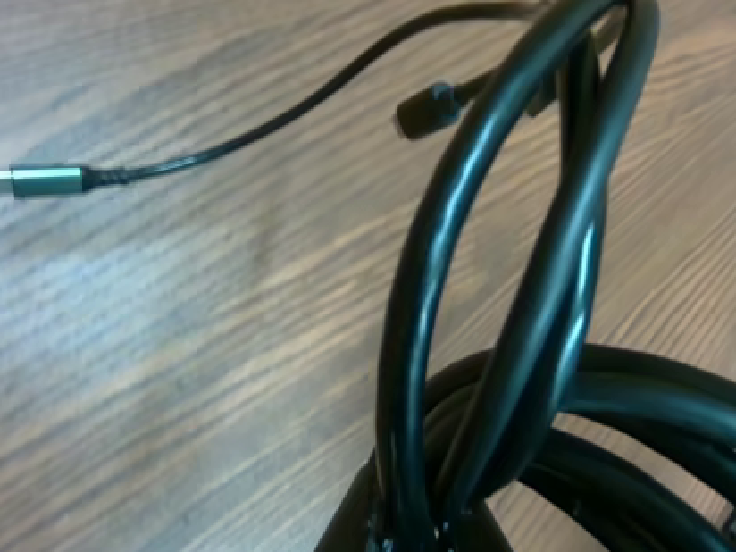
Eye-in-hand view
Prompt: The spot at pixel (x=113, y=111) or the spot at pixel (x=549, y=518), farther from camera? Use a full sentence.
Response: Of the spot at pixel (x=113, y=111) and the spot at pixel (x=549, y=518), the camera is farther from the spot at pixel (x=549, y=518).

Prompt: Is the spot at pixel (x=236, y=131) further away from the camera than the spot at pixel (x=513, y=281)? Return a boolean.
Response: False

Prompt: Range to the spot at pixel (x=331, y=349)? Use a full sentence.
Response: The spot at pixel (x=331, y=349) sits 0.319 m from the camera.

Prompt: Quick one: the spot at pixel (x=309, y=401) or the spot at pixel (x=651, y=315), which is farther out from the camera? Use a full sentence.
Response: Of the spot at pixel (x=651, y=315) and the spot at pixel (x=309, y=401), the one with the larger depth is the spot at pixel (x=651, y=315).

